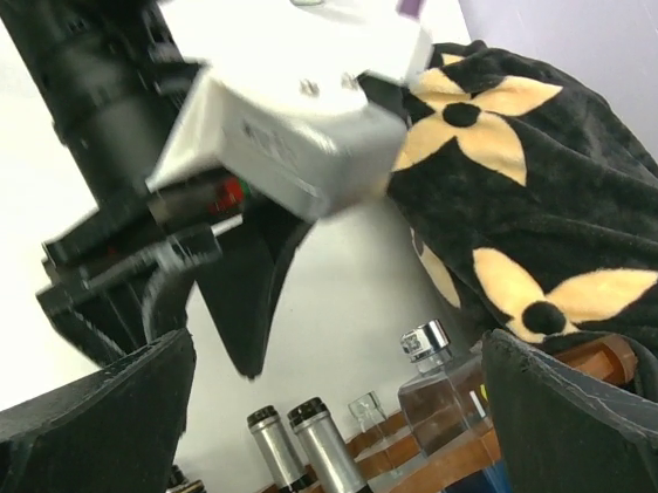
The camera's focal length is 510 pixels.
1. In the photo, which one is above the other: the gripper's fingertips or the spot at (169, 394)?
The gripper's fingertips
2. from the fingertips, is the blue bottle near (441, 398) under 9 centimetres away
No
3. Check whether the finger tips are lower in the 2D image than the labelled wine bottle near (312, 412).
No
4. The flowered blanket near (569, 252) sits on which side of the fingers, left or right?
Right
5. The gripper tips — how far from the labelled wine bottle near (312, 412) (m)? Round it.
0.21 metres
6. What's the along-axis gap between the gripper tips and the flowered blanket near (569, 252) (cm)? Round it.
18 centimetres
